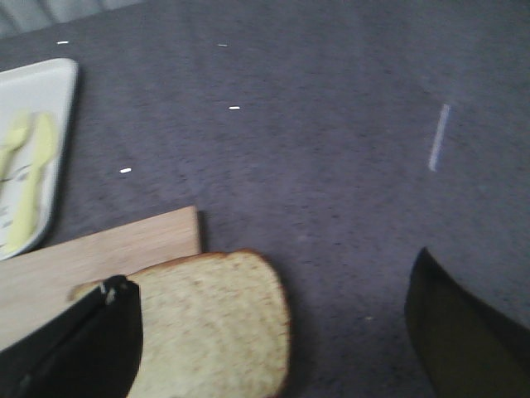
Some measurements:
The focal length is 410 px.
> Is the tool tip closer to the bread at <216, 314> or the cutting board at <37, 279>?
the bread
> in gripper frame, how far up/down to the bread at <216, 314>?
down by 3.9 inches
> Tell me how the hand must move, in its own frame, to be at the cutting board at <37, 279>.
left by 7.0 inches; down by 4.2 inches; forward by 6.9 inches
